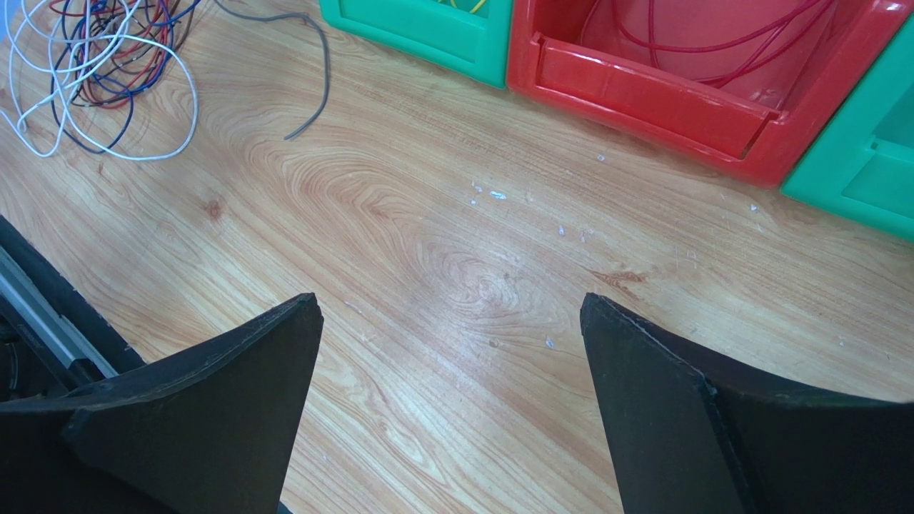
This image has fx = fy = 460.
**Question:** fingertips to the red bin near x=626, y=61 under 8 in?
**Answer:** yes

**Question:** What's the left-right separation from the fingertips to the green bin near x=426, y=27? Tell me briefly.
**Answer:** Maybe 0.5 in left.

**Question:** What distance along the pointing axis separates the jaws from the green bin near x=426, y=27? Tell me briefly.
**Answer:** Approx. 5.8 in.

